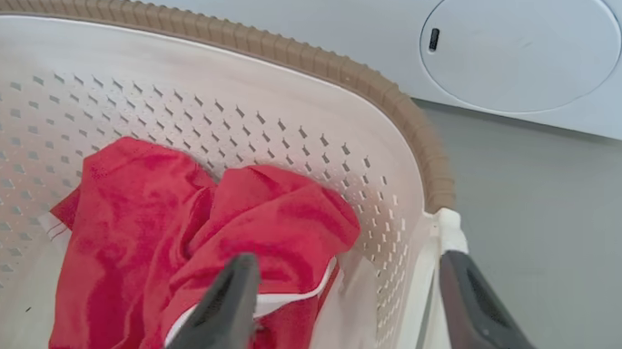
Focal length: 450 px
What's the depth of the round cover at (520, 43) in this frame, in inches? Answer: 8.8in
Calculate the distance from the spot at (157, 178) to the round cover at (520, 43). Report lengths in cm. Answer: 20.9cm
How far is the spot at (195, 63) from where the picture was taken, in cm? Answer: 20.5cm
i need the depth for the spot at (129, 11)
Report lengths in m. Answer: 0.196m
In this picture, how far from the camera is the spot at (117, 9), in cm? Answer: 19.8cm
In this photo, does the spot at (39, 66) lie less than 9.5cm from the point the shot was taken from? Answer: no
